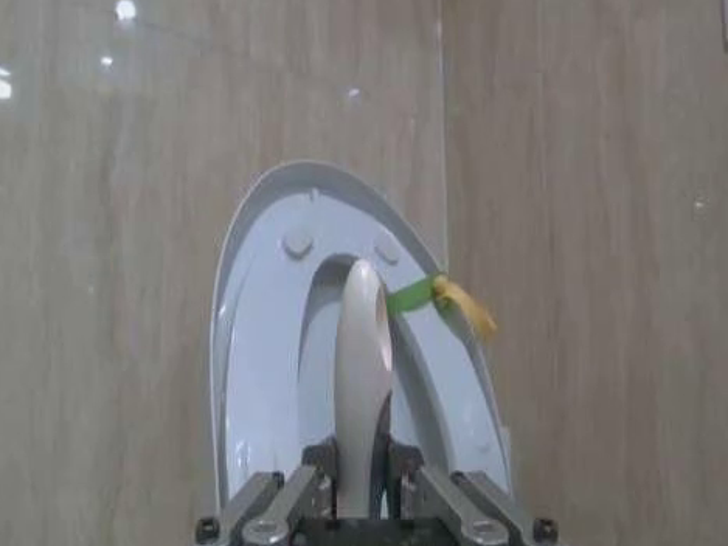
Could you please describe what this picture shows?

A gripper holds a pale, rounded handle-like object in front of a raised white toilet seat and lid with a green and yellow strip tied to it, against glossy beige walls.

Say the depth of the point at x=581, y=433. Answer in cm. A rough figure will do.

87cm

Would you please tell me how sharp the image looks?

Slightly soft and hazy

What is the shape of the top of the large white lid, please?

A rounded arch

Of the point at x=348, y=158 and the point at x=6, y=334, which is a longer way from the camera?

the point at x=348, y=158

